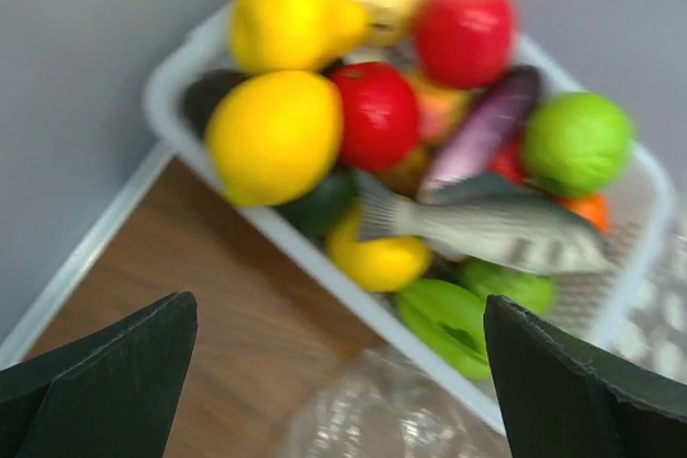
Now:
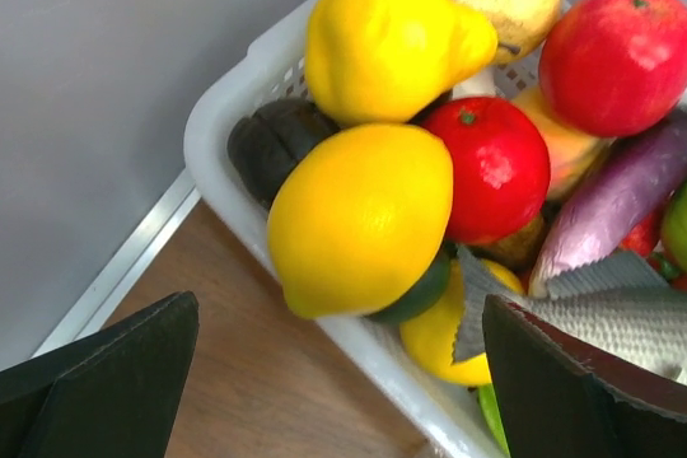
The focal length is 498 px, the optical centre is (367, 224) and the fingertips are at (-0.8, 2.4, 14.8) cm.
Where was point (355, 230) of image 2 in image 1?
[267, 134]
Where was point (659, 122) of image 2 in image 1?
[503, 76]
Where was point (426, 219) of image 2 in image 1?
[319, 130]
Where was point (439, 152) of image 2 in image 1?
[327, 88]
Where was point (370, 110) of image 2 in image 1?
[276, 63]
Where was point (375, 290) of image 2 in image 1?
[288, 181]
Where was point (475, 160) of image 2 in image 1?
[360, 102]
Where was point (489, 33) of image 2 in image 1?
[359, 12]
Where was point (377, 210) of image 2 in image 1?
[282, 123]
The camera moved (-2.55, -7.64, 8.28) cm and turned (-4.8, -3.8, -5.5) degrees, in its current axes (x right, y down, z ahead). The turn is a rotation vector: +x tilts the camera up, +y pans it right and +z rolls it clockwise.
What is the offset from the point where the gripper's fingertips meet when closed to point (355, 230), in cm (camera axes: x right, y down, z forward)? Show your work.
Match in image 1: (267, 134)
Lens distortion: small
With the camera's turn undone = (267, 134) rotated by (4.8, 3.8, 5.5) degrees = (310, 84)
Shift in y = 84 − 230 = -146 px
Pixels from centre = 84 − 224 = -140 px
Depth = (focal length × move down − pixels from centre × move ahead) / shift = (498 × (-7.64) − (-140) × 8.28) / (-146) = (-3804.72 − (-1159.2)) / (-146) = -2645.52 / (-146) = 18.1 cm
Right of the camera = (x − centre x) × depth / focal length = (355 − 367) × 18.1 / 498 = -0.4 cm
Down from the camera = (y − centre y) × depth / focal length = (230 − 224) × 18.1 / 498 = 0.2 cm
Offset = (right, down, depth) − fingertips = (-0.4, 0.2, 18.1) − (-0.8, 2.4, 14.8) = (0.4, -2.2, 3.3) cm
Between the fingers? no
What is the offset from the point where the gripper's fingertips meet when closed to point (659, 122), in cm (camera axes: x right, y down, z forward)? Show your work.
Match in image 1: (503, 76)
Lens distortion: small
With the camera's turn undone = (503, 76) rotated by (4.8, 3.8, 5.5) degrees = (560, 42)
Shift in x = 560 − 659 = -99 px
Pixels from centre = 560 − 367 = 193 px
Depth = (focal length × move right − pixels from centre × move ahead) / shift = (498 × (-2.55) − 193 × 8.28) / (-99) = (-1269.9 − 1598.04) / (-99) = -2867.94 / (-99) = 29.0 cm
Right of the camera ≈ 17.3 cm
Down from the camera ≈ -6.0 cm
Offset = (right, down, depth) − fingertips = (17.3, -6.0, 29.0) − (-0.8, 2.4, 14.8) = (18.1, -8.4, 14.2) cm
Between the fingers? no
